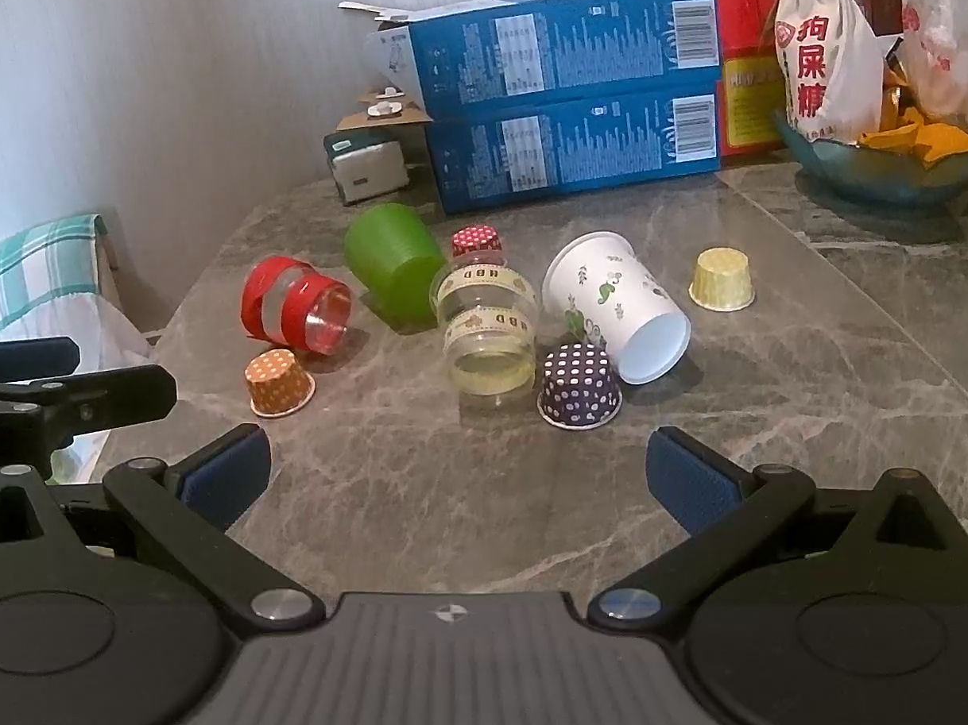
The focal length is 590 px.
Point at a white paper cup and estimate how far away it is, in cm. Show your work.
Pixel: (596, 285)
Edge pixels: (560, 251), (678, 360)
Size in pixels = √((678 - 560)² + (360 - 251)²) = 161 px
True size ≈ 9.7 cm
Depth = focal length · true size / size in pixels = 590 · 9.7 / 161 = 35.5 cm
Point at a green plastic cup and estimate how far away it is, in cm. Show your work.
Pixel: (393, 252)
Edge pixels: (366, 287), (434, 240)
Size in pixels = √((434 - 366)² + (287 - 240)²) = 83 px
True size ≈ 6.2 cm
Depth = focal length · true size / size in pixels = 590 · 6.2 / 83 = 44.1 cm
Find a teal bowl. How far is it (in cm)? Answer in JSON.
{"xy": [861, 174], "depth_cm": 41.1}
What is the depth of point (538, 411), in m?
0.333
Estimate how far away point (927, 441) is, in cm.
23.4
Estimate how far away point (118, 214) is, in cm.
83.0
